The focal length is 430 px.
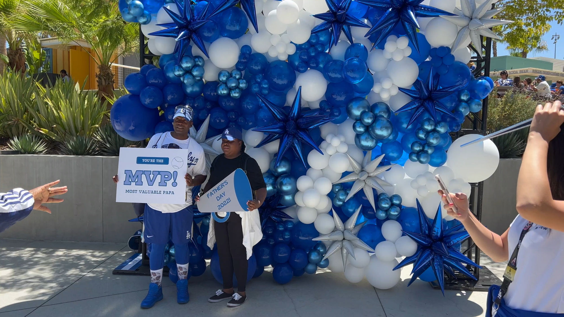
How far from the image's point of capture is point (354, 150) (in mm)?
4344

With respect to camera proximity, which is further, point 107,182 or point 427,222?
point 107,182

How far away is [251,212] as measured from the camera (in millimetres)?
4117

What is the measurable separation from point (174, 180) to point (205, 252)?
1.17 m

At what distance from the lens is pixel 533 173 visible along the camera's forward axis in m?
1.40

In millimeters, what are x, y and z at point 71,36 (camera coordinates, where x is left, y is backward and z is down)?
(4364, -8812, -2522)

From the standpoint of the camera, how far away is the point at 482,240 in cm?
188

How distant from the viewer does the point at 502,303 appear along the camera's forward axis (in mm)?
1689

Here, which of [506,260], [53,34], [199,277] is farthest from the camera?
[53,34]

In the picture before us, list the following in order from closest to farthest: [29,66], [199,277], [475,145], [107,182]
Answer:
[475,145] → [199,277] → [107,182] → [29,66]

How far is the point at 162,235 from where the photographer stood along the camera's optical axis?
405 centimetres

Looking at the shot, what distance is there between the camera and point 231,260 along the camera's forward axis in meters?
4.18

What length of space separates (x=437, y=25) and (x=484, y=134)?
126 cm

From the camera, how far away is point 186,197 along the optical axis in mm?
4055

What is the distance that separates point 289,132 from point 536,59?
3539 cm

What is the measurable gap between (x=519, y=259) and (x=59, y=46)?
17.6 m

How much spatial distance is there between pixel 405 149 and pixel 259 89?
164 cm

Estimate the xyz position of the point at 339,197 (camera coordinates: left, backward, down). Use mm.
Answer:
(-590, -4375, 397)

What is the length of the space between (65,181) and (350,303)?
14.3 feet

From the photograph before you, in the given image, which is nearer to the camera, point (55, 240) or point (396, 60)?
point (396, 60)

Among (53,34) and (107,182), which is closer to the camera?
(107,182)

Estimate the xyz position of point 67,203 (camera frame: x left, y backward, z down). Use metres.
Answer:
(3.05, -6.06, 0.63)

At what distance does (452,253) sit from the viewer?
4203 millimetres
